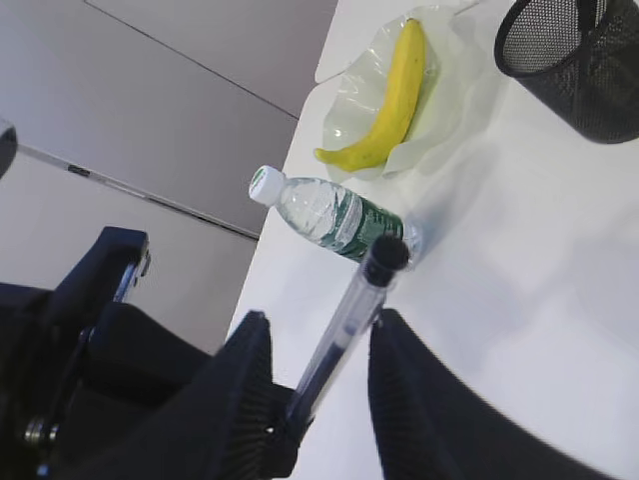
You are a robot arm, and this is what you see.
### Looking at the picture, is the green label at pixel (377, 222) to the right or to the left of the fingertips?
Right.

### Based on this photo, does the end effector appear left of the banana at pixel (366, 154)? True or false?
True.

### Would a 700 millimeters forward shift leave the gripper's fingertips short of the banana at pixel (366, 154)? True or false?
False.

